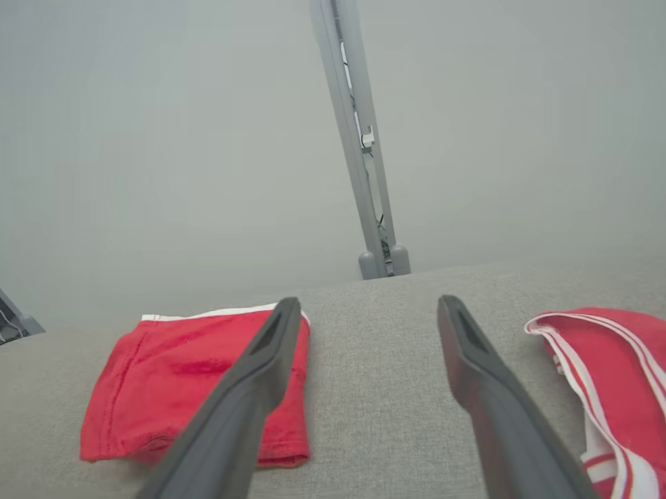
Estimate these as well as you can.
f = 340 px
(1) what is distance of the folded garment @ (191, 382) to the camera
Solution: The depth of the folded garment @ (191, 382) is 10.4 inches.
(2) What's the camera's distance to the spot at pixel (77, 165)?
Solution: The depth of the spot at pixel (77, 165) is 30.5 inches.
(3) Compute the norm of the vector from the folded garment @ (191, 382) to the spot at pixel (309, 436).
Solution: The distance of the folded garment @ (191, 382) from the spot at pixel (309, 436) is about 3.9 inches.
